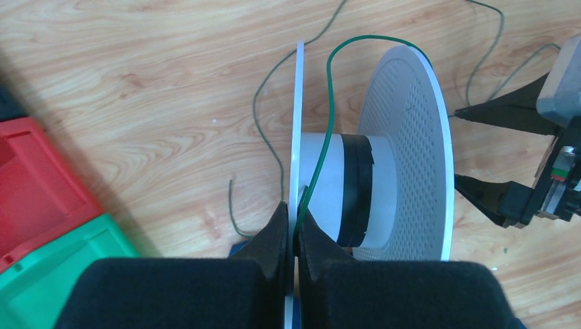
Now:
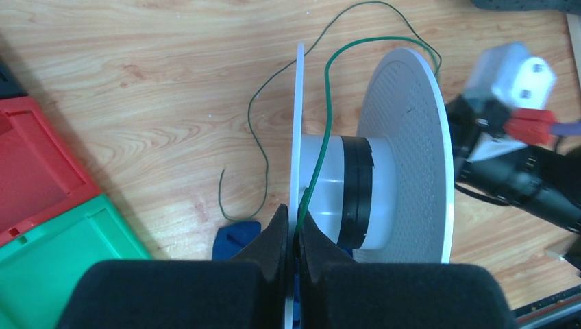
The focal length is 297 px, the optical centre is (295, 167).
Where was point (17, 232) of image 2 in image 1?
[11, 260]
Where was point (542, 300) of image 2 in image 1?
out of view
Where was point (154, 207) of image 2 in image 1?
[162, 224]
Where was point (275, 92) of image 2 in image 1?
[285, 87]
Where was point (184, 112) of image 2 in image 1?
[187, 119]
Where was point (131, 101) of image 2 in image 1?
[132, 112]
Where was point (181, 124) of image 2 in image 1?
[185, 132]
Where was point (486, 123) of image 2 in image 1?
moved
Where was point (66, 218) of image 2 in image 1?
[63, 241]
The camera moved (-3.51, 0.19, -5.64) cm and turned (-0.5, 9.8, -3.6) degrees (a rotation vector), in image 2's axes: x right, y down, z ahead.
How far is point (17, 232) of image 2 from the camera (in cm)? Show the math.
Match in image 1: (11, 260)
Lens distortion: small
With the camera's turn undone = (11, 260) rotated by (0.5, -9.8, 3.6) degrees = (-113, 253)
Shift in x = -113 − 17 = -130 px
Pixels from centre = -113 − 295 = -408 px
Depth = (focal length × move right − pixels from centre × move ahead) / shift = (297 × (-3.51) − (-408) × (-5.64)) / (-130) = (-1042.47 − 2301.12) / (-130) = -3343.59 / (-130) = 25.7 cm
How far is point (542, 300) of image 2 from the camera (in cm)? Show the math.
Match in image 1: out of view, so can't triangulate
Depth ≈ 48.6 cm
